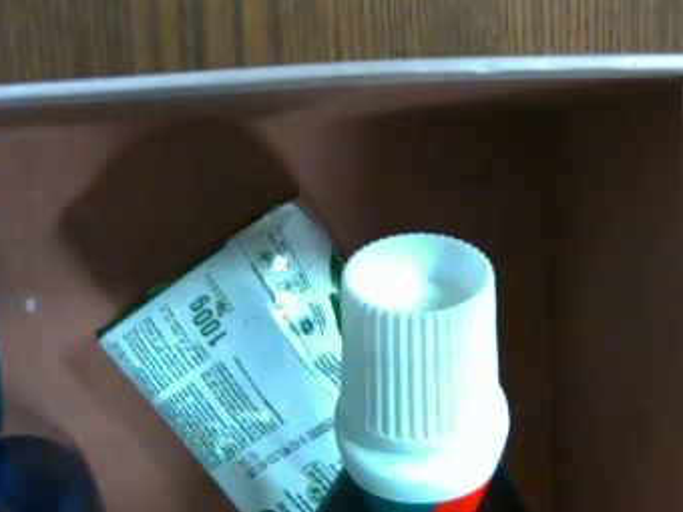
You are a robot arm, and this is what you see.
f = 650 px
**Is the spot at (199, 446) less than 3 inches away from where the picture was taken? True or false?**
False.

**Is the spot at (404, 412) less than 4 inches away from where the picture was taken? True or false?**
True.

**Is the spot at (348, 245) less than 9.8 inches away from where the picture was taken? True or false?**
True.

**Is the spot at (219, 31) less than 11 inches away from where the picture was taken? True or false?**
True.

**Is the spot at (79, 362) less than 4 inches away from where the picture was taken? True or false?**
False.

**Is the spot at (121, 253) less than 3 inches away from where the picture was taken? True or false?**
False.

